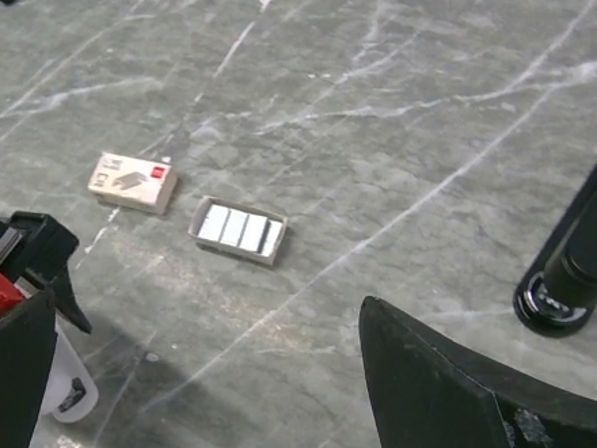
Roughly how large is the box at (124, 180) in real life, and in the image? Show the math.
Real size ~ 5.8 cm
Edge pixels: (93, 173), (173, 191)
Apparent size = sqrt((173 - 93)**2 + (191 - 173)**2) = 82 px
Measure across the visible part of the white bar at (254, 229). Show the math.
Real size ~ 2.4 cm
Edge pixels: (248, 250), (259, 215)
Apparent size = sqrt((259 - 248)**2 + (250 - 215)**2) = 37 px
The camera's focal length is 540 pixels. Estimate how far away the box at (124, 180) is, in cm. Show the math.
Distance = focal length * real size / apparent size = 540 * 5.8 / 82 = 38.2 cm
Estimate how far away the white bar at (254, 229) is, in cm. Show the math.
Distance = focal length * real size / apparent size = 540 * 2.4 / 37 = 35.0 cm
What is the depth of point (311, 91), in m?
0.381
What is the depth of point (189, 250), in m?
0.352
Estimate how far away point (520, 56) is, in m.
0.355
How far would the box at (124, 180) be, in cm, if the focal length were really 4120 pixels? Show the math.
Distance = focal length * real size / apparent size = 4120 * 5.8 / 82 = 291.4 cm
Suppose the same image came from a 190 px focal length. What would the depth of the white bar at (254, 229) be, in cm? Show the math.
Distance = focal length * real size / apparent size = 190 * 2.4 / 37 = 12.3 cm
